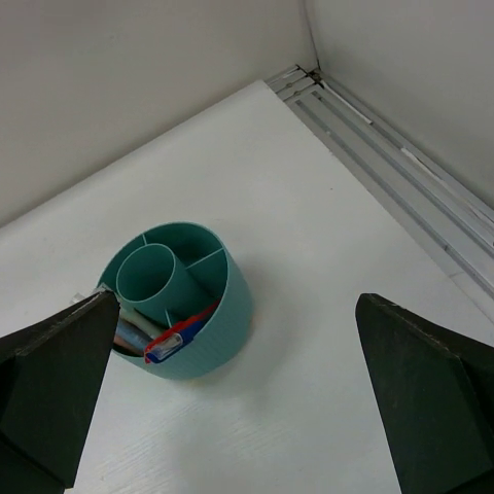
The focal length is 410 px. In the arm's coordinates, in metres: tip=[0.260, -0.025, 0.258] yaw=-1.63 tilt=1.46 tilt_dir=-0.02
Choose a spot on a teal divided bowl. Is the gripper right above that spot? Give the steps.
Teal divided bowl: pixel (177, 268)
Spot straight below the gripper: (334, 430)
Offset right in the picture ≈ -0.109 m
Offset up in the picture ≈ 0.124 m
Picture right, in the arm's axes = (cos(yaw), sin(yaw)) = (cos(-1.63), sin(-1.63)) = (-0.059, -0.998)
Picture up, in the arm's axes = (-sin(yaw), cos(yaw)) = (0.998, -0.059)
Move = offset right · picture right + offset up · picture up = -0.109 · (-0.059, -0.998) + 0.124 · (0.998, -0.059) = (0.130, 0.101) m
Goal = tip + move = (0.260, -0.025) + (0.130, 0.101) = (0.390, 0.076) m
Distance to move = √(0.130² + 0.101²) = 0.165 m
Lined up (within 0.02 m)? 0.165 ≥ 0.02, so no
